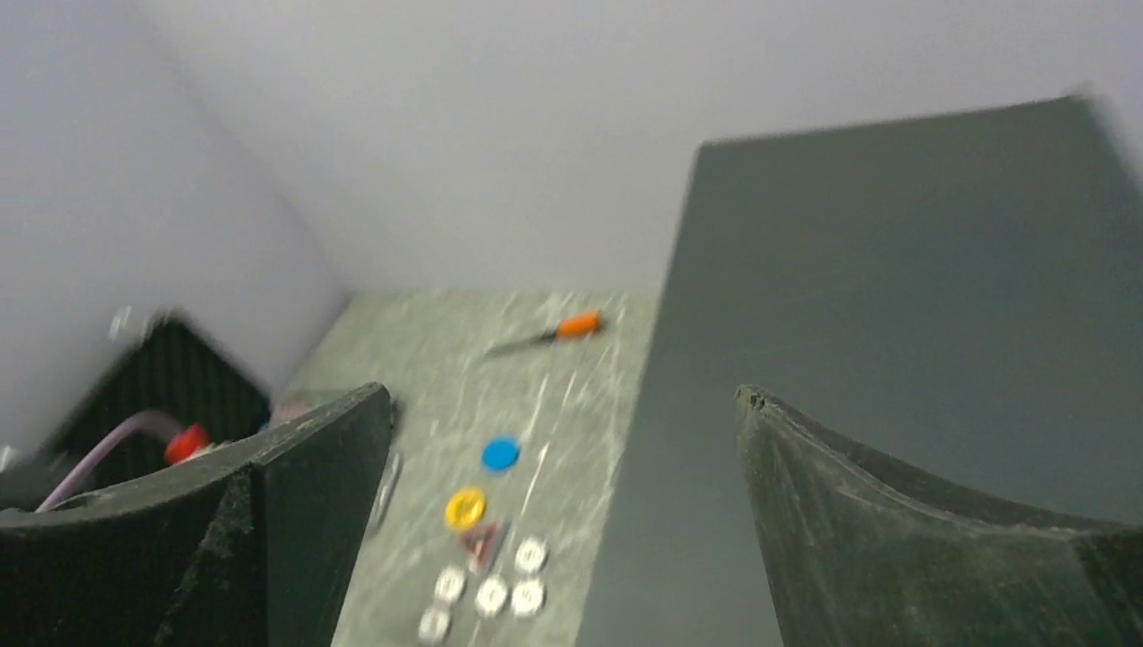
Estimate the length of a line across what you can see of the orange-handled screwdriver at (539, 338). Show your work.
Physical size ≈ 18.3 cm
Edge pixels: (488, 354), (602, 319)
Size in the image = √((602 - 488)² + (354 - 319)²) = 119 px
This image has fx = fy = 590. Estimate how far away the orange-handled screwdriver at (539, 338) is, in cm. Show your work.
Distance = focal length · physical size / size in the image = 590 · 18.3 / 119 = 90.7 cm
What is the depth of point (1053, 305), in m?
0.315
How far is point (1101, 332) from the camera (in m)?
0.296
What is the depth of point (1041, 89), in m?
0.526
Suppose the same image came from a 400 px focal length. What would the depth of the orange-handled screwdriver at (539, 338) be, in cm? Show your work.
Distance = focal length · physical size / size in the image = 400 · 18.3 / 119 = 61.5 cm
